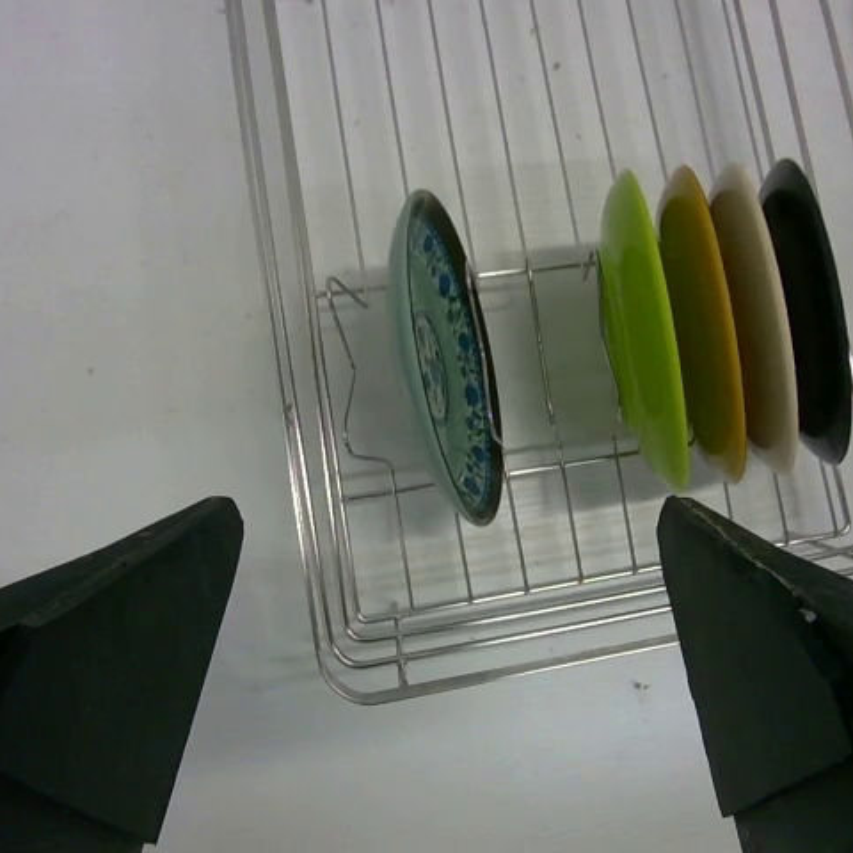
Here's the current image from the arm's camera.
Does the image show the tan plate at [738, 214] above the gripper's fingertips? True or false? True.
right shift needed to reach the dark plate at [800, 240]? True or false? True.
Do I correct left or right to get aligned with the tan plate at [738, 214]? Right.
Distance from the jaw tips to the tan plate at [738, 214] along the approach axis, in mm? About 167 mm.
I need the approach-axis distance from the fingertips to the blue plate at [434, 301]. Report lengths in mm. About 182 mm.
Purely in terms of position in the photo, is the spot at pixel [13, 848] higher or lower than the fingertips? Lower.
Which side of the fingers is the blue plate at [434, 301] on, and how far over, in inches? 0.5 in to the left.
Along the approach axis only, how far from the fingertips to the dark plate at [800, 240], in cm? About 16.6 cm.
